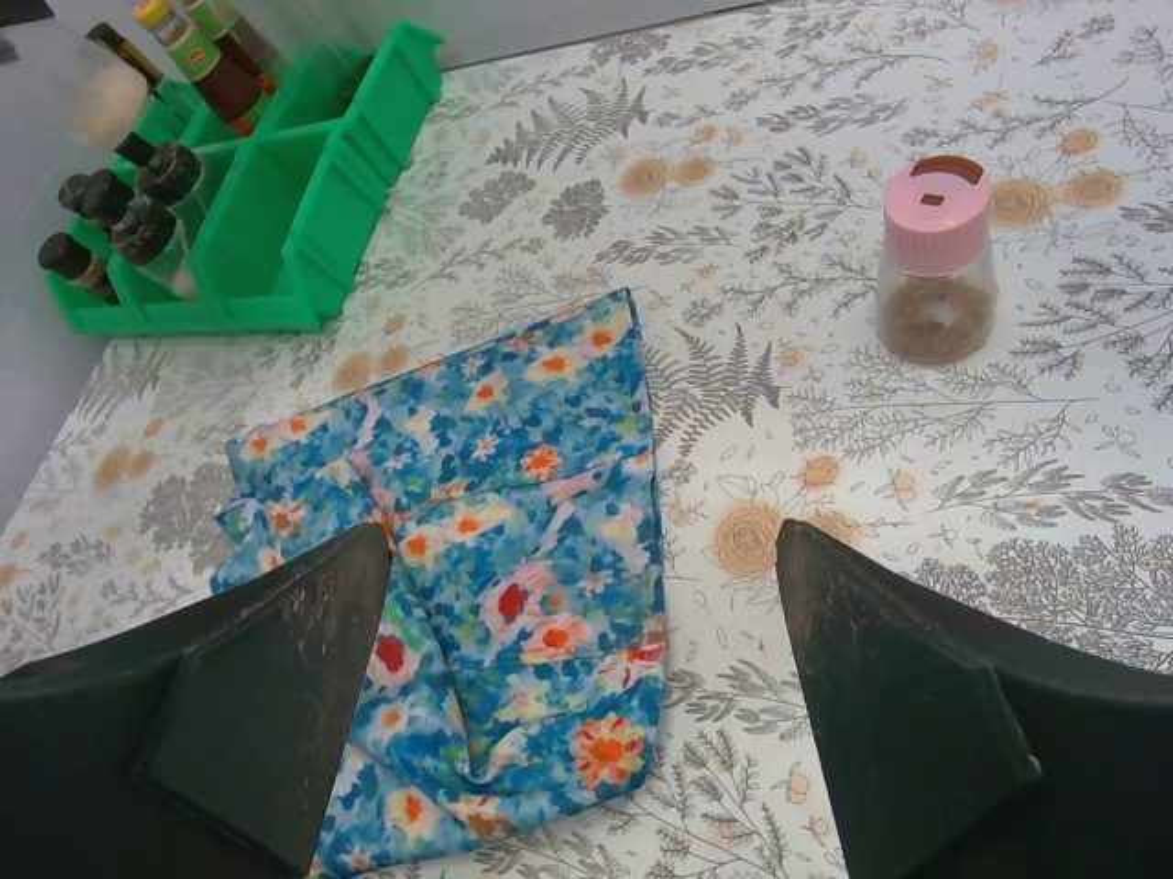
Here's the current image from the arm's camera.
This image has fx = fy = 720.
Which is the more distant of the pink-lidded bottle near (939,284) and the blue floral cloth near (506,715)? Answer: The blue floral cloth.
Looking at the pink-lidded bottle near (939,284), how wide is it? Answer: 5.2 cm.
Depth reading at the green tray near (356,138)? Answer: 63.9 cm.
